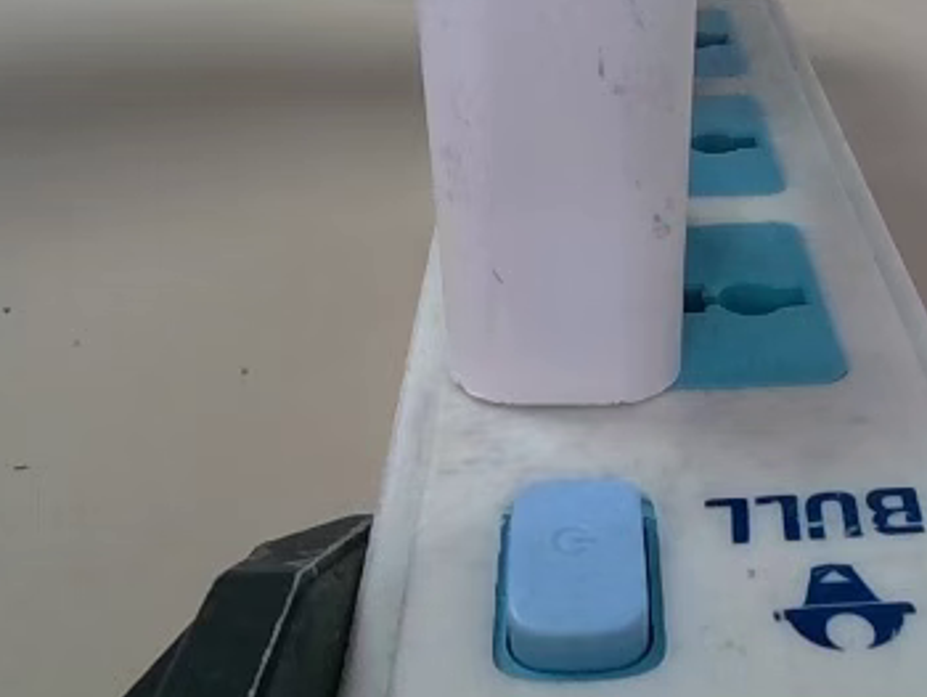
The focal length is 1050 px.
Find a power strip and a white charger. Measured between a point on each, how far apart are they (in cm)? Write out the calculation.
Power strip: pixel (703, 618), depth ≈ 7.6 cm
White charger: pixel (565, 123), depth ≈ 7.9 cm
Difference across the image ≈ 3.8 cm
Depth difference = 7.9 - 7.6 = 0.3 cm
Straight-line distance = sqrt(difference across the image^2 + depth difference^2) = sqrt(3.8^2 + 0.3^2) = 3.8 cm
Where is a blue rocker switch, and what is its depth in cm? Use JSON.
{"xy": [576, 579], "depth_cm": 7.5}
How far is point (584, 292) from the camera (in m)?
0.087
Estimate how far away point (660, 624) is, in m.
0.076
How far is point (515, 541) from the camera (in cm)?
7.8
